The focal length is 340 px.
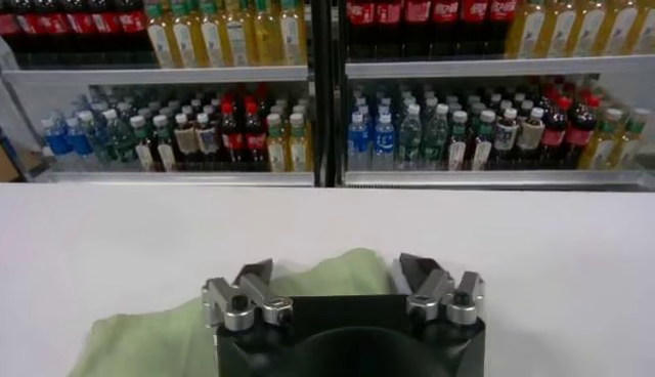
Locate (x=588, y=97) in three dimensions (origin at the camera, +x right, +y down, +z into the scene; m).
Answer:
(0.741, -0.272, 0.967)

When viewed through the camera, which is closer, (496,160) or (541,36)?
(541,36)

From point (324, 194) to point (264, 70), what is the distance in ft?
2.425

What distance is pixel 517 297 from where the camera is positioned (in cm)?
19.8

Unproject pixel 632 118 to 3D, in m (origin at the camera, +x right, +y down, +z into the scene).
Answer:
(0.853, -0.210, 0.952)

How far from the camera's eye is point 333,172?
1.101 m

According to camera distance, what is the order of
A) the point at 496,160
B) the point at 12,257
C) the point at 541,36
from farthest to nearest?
the point at 496,160 → the point at 541,36 → the point at 12,257

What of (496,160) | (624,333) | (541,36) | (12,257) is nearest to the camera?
(624,333)

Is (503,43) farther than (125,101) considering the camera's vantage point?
No

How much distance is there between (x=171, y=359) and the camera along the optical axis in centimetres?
17.2

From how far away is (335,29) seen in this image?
2.596ft

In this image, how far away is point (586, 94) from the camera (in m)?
0.977

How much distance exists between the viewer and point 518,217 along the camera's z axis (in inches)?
10.04

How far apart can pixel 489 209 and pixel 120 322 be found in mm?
261

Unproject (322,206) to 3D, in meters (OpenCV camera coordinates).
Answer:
(-0.007, 0.011, 0.274)

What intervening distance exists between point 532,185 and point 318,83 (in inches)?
27.53

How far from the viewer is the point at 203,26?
88.9 centimetres

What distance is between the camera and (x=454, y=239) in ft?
0.781

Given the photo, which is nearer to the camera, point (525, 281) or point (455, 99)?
point (525, 281)

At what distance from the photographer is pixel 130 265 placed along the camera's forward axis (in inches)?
8.94

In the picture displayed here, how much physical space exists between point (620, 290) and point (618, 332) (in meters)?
0.033

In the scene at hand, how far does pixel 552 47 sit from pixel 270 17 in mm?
737

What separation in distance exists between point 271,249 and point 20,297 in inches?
6.10
